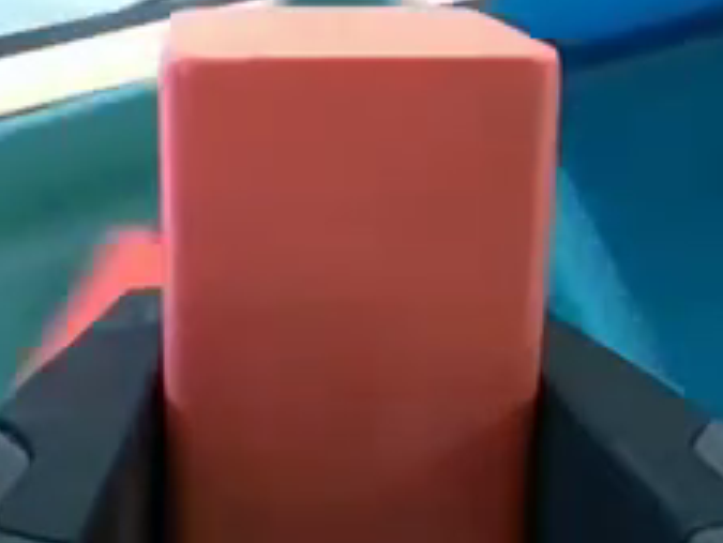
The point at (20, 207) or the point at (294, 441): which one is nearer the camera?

The point at (294, 441), it seems.

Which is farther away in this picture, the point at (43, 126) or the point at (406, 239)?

the point at (43, 126)

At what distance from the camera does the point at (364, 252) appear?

About 0.080 meters.

